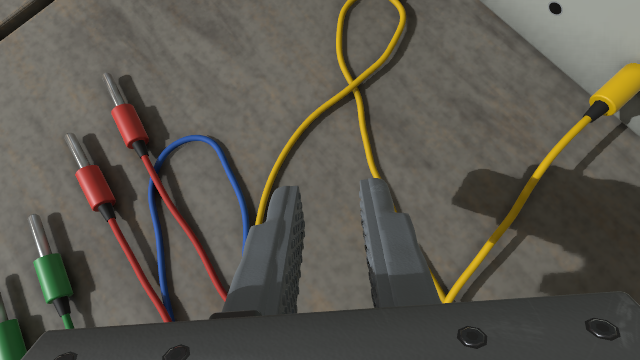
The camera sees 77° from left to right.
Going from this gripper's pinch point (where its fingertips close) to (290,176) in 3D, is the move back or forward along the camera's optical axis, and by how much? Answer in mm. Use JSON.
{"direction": "forward", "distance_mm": 85}

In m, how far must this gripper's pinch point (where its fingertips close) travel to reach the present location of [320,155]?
0.090

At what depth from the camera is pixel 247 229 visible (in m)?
0.238

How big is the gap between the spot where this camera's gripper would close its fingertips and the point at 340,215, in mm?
79

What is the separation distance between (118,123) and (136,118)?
0.036 ft

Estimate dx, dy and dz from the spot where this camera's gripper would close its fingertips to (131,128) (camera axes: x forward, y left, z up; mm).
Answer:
(85, 121, 42)

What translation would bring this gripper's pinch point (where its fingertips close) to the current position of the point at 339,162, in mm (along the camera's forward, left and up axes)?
(85, -7, 21)

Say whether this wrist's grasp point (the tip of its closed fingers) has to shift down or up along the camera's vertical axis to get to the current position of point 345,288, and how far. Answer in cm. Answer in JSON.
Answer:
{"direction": "down", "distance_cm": 5.3}

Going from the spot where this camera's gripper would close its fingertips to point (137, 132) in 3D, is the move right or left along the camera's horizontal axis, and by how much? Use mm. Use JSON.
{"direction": "left", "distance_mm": 118}

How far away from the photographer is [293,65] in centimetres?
26.5

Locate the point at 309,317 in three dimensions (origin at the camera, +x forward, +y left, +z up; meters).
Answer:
(0.075, 0.002, -0.026)

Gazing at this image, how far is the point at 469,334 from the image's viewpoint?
0.067 meters

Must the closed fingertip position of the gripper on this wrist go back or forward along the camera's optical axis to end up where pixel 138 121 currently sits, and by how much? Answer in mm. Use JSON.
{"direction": "forward", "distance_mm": 91}

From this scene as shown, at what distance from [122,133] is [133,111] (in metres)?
0.016

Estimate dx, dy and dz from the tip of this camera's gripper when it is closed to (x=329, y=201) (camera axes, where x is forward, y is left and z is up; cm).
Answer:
(8.0, -0.1, -0.3)

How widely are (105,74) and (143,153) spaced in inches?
2.46

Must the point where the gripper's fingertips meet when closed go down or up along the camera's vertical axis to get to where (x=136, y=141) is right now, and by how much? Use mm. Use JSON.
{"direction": "up", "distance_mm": 34}

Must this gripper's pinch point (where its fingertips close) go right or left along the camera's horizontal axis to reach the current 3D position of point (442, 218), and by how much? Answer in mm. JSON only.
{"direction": "right", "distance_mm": 67}

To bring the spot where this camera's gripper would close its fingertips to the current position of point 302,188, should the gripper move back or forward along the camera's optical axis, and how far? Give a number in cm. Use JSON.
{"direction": "forward", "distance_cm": 8.3}

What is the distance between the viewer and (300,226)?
0.148 metres
